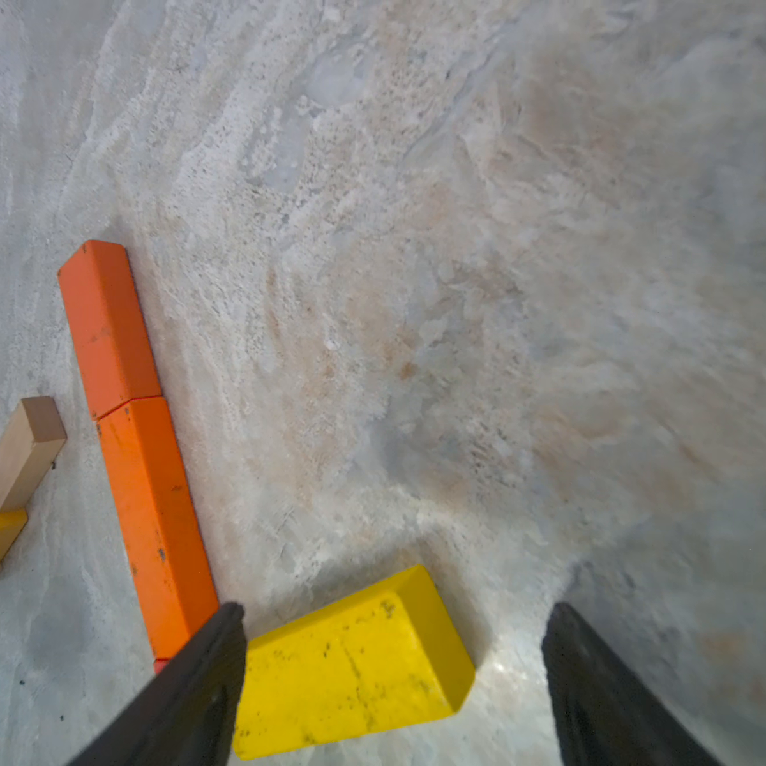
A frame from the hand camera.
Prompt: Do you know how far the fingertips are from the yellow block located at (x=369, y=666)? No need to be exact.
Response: 1 inch

